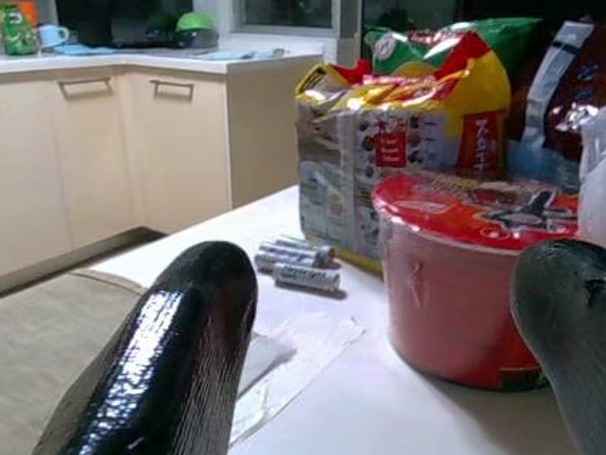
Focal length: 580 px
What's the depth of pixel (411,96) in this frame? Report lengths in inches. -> 14.5 in
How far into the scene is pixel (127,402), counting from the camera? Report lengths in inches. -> 2.4 in
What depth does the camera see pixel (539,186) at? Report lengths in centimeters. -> 32.3 cm
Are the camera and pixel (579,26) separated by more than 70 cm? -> no
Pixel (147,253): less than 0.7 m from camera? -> yes
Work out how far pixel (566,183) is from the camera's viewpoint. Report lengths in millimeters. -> 331 mm
